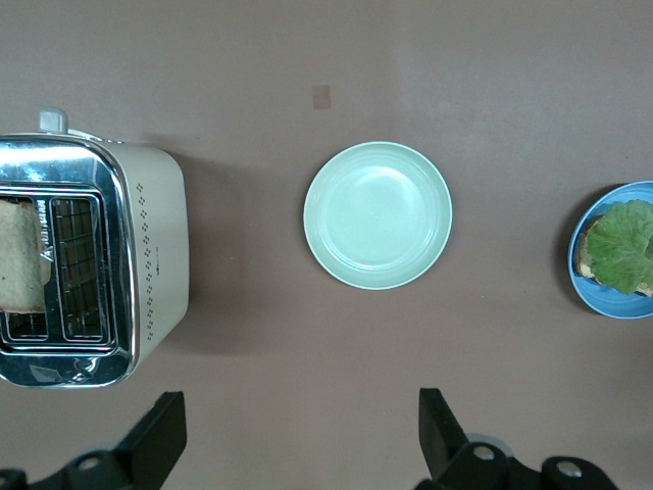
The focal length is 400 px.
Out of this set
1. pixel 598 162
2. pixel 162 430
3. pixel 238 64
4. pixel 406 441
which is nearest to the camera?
pixel 162 430

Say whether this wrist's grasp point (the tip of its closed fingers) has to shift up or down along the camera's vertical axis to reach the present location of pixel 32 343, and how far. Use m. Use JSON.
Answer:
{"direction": "down", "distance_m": 0.030}

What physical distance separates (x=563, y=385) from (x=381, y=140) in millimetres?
472

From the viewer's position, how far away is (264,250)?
21.92 inches

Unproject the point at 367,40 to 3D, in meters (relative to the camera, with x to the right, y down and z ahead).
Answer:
(0.049, -0.270, 0.508)

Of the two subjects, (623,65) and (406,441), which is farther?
(406,441)

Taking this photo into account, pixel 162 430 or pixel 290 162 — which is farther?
pixel 290 162

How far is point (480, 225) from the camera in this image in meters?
0.559

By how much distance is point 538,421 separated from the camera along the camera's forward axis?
623 mm

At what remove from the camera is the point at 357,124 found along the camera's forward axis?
528 millimetres

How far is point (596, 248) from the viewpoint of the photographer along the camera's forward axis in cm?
53.8

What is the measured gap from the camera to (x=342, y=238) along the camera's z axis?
1.795 ft

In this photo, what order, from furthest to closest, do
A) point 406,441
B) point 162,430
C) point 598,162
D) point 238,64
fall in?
point 406,441 > point 598,162 > point 238,64 > point 162,430

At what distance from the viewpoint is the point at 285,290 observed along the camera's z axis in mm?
568

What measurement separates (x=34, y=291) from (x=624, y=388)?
2.642 feet

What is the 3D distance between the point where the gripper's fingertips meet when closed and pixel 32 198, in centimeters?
34.0

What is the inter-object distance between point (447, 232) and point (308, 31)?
1.046ft

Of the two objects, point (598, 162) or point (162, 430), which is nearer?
point (162, 430)

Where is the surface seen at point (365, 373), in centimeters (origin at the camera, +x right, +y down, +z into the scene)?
(5.4, 18.7, 59.7)

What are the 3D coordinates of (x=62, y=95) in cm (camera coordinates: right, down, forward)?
(-34.7, -20.0, 50.9)

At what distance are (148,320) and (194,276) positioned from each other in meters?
0.151

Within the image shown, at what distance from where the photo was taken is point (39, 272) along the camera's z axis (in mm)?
376

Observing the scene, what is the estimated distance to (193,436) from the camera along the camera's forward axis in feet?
1.999

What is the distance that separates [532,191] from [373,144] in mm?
237

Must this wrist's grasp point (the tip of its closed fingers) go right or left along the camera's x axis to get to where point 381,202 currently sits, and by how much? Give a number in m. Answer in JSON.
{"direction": "right", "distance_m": 0.080}

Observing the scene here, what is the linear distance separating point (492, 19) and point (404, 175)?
0.228 m

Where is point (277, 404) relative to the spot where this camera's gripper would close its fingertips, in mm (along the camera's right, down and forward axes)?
(-70, 175, 439)
